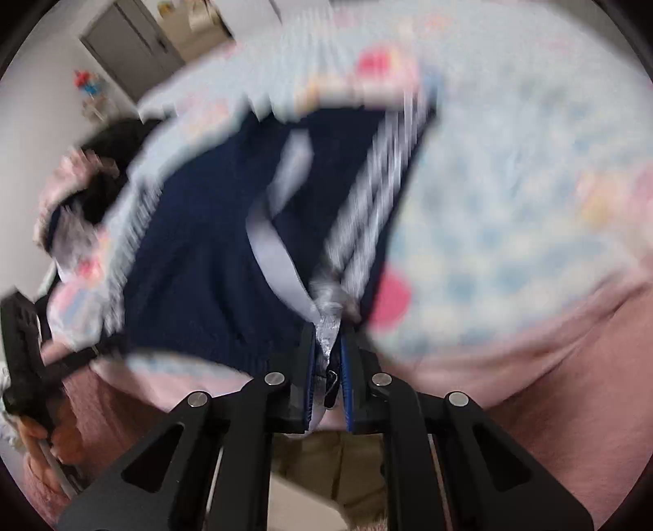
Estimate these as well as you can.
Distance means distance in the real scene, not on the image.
| the spot at pixel [185, 388]–the spot at pixel [219, 86] distance | 66.3 cm. |
| lens-to-spot at pixel [185, 388] distance | 17.4 cm. |
| depth of the spot at pixel [220, 163] | 23.1 cm. |
| farther from camera (the spot at pixel [276, 376] vs the spot at pixel [270, 228]) | The spot at pixel [270, 228]. |
